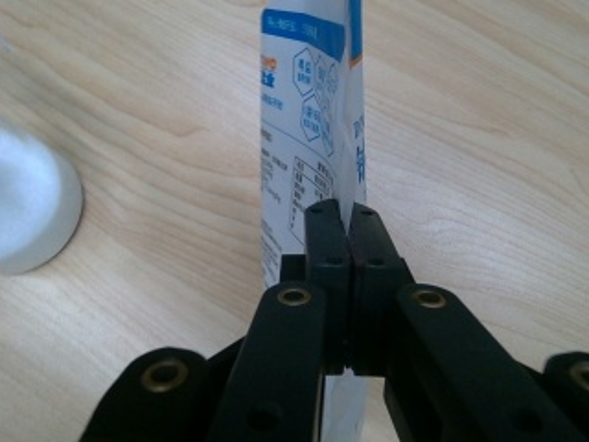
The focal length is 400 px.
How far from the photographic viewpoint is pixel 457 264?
0.756 ft

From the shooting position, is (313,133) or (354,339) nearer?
(354,339)

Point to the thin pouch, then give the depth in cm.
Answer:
(311, 111), 12.3 cm

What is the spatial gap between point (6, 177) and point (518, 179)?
27.0 centimetres

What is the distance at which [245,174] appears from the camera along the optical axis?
0.791ft

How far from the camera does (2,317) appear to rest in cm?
22.5

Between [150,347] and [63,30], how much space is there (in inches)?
8.19

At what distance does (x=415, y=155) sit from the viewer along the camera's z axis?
243 millimetres

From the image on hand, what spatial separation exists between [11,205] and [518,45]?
0.305 metres

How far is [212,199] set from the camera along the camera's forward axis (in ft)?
0.781

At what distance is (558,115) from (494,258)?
0.104 m

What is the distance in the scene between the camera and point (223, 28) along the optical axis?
0.260m

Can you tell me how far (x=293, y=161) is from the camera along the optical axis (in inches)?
5.38

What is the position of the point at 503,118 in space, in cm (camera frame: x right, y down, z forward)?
(13.2, -6.4, 24.8)

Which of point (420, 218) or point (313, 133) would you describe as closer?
point (313, 133)

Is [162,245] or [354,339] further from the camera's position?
[162,245]

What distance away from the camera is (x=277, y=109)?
13.0 cm

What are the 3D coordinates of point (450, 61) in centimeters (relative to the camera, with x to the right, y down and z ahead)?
(10.1, -10.3, 25.5)
